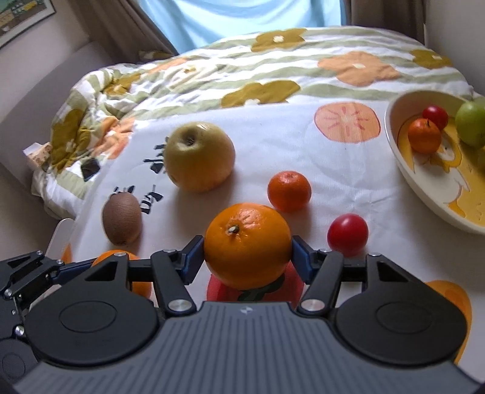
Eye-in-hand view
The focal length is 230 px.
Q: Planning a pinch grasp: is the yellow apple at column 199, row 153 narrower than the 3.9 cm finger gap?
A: no
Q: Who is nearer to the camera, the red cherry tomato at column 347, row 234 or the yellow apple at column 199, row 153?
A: the red cherry tomato
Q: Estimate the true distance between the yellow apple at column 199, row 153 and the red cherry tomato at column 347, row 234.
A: around 14.1 cm
